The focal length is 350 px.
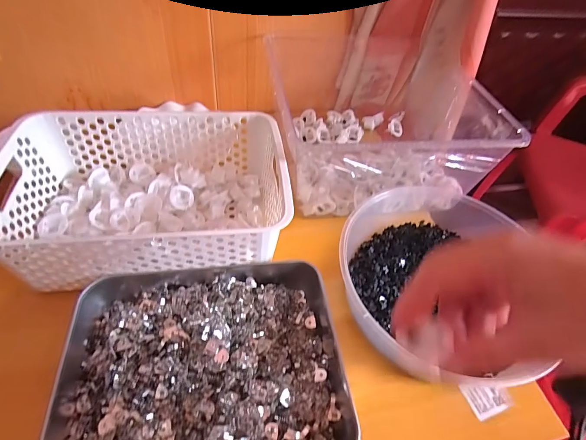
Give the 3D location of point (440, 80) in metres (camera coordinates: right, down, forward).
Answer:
(0.277, -0.262, 0.649)

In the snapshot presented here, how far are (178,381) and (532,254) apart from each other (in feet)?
1.021

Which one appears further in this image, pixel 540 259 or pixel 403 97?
pixel 403 97

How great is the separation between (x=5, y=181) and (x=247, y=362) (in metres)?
0.323

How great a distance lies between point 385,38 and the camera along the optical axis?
60.6 centimetres

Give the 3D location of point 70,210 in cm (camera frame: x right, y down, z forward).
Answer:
(-27.5, -1.2, 42.8)

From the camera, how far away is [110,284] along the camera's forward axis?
1.240ft

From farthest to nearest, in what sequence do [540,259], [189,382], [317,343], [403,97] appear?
[403,97] > [317,343] > [189,382] > [540,259]

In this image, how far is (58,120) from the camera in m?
0.432

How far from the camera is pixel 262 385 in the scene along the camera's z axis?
1.089 feet

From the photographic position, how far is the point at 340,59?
0.630 m

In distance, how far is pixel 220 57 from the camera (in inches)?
23.00

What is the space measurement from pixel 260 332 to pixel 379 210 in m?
0.253

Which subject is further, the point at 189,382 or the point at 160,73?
the point at 160,73

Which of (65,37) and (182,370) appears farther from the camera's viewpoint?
(65,37)

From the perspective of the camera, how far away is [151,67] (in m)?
0.575

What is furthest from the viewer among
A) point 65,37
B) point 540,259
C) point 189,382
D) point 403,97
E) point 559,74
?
point 559,74

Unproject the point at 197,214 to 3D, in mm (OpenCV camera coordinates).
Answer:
(-127, -8, 460)

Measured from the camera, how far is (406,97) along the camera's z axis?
67.8 centimetres

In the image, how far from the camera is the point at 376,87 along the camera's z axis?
26.21 inches

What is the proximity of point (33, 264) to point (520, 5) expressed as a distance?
1096mm

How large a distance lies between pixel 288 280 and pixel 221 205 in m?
0.144

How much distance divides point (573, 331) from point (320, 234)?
0.358 m
